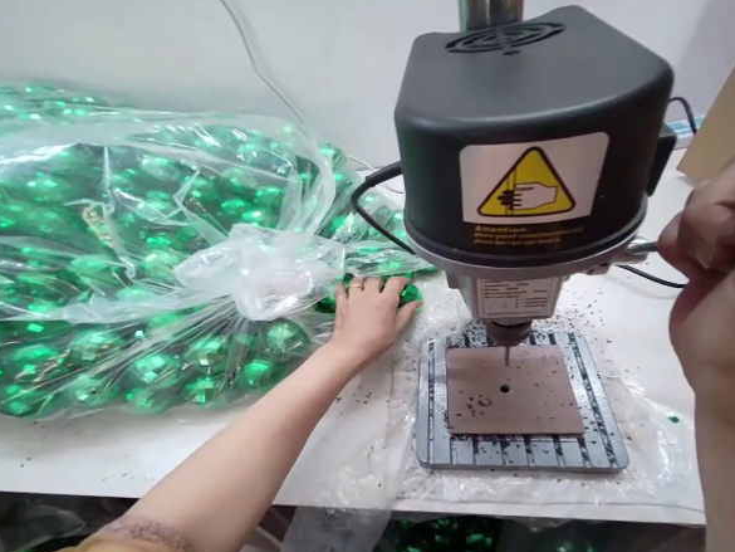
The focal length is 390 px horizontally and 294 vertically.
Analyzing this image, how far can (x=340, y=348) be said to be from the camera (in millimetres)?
366

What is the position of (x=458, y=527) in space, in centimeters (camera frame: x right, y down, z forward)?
(14.3, 52.2, 55.5)

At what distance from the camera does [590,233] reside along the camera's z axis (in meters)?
0.128

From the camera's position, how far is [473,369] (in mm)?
372

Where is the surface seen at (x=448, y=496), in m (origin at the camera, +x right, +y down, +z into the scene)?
(0.070, 0.248, 0.306)

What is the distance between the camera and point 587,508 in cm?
27.6

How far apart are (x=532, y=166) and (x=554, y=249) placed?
3.8cm

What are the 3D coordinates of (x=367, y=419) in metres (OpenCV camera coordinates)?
(0.001, 0.196, 0.389)

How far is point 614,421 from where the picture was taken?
1.015 feet

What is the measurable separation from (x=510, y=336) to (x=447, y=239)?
13.9 cm

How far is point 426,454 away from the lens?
0.322m

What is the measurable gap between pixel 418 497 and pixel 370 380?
0.158 metres

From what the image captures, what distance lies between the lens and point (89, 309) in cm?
38.9

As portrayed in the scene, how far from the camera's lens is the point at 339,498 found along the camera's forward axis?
32.4cm

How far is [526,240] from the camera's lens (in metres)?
0.129

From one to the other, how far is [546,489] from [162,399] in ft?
1.297
